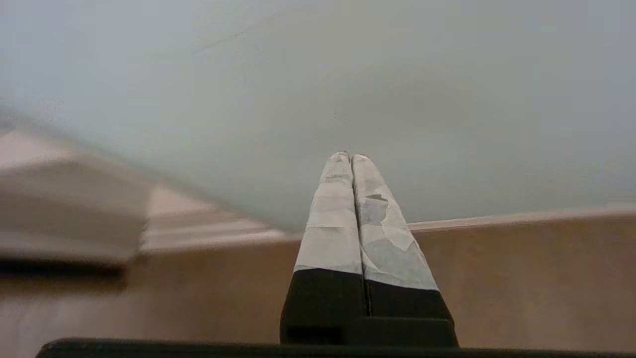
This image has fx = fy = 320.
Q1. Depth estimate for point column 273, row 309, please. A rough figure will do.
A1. Depth: 94 centimetres.

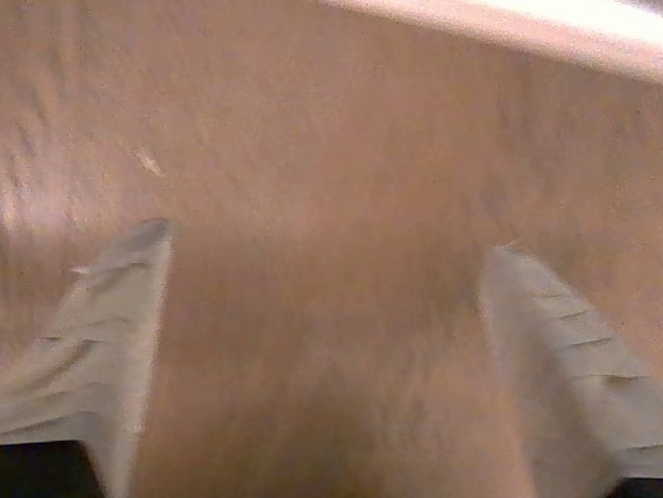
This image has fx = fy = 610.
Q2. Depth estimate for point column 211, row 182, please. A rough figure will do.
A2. Depth: 38 centimetres.

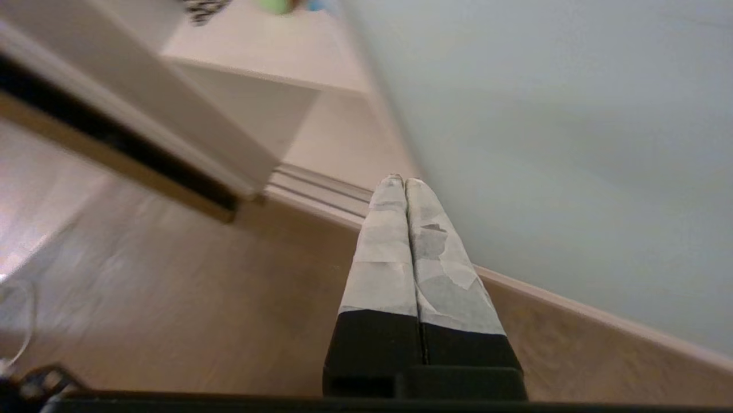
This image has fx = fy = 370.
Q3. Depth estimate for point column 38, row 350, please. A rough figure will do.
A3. Depth: 126 centimetres.

